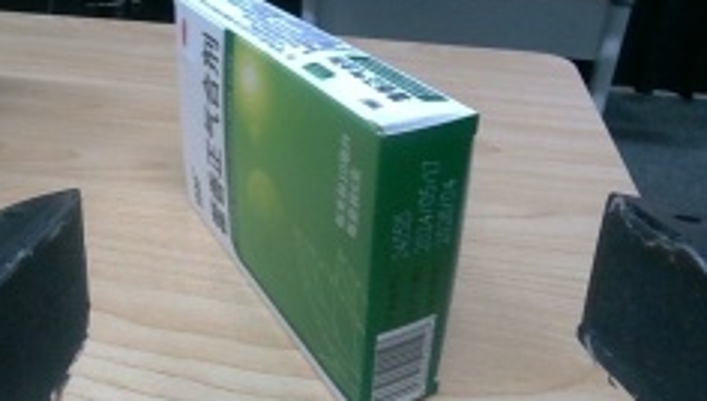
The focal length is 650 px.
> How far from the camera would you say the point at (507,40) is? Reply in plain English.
The camera is 1.712 metres from the point at (507,40).
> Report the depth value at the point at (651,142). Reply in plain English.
1.876 metres or so.
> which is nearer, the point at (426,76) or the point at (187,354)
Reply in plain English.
The point at (187,354) is nearer the lens.
